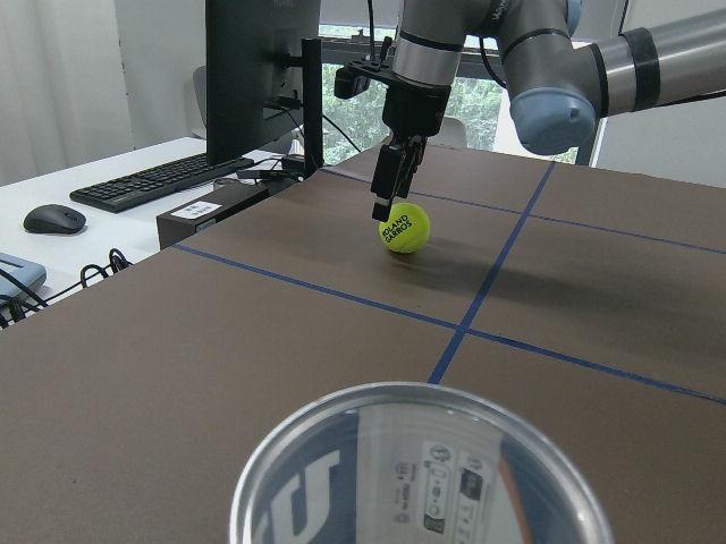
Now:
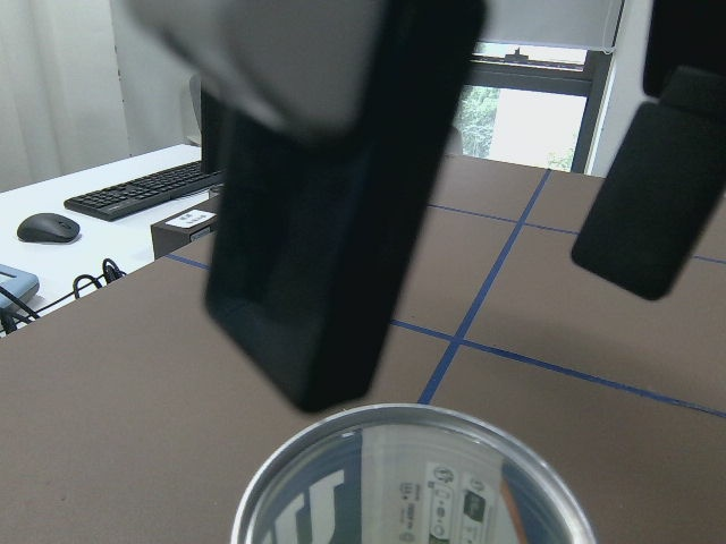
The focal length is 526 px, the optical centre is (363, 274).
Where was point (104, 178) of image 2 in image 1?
[110, 170]
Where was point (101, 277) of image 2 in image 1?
[108, 266]
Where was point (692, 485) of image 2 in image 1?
[697, 471]
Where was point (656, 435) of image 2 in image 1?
[661, 423]
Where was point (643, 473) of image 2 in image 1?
[648, 459]
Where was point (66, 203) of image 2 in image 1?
[72, 195]
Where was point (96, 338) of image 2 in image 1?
[105, 326]
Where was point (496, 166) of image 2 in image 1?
[500, 158]
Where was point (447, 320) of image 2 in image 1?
[453, 309]
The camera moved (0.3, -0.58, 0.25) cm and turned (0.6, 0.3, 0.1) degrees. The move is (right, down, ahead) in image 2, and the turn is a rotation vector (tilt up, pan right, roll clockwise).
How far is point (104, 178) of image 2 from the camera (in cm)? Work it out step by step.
Same point in image 1: (110, 170)
Lens distortion: small
Without the rotation = (110, 170) rotated by (-0.6, -0.3, -0.1) degrees = (107, 176)
Disparity in x = 107 − 104 = 3 px, too small to triangulate
Depth by eye ≈ 128.3 cm
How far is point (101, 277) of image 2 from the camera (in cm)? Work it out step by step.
Same point in image 1: (108, 266)
Lens distortion: small
Without the rotation = (108, 266) rotated by (-0.6, -0.3, -0.1) degrees = (105, 272)
Disparity in y = 272 − 277 = -5 px, too small to triangulate
Depth by eye ≈ 73.1 cm
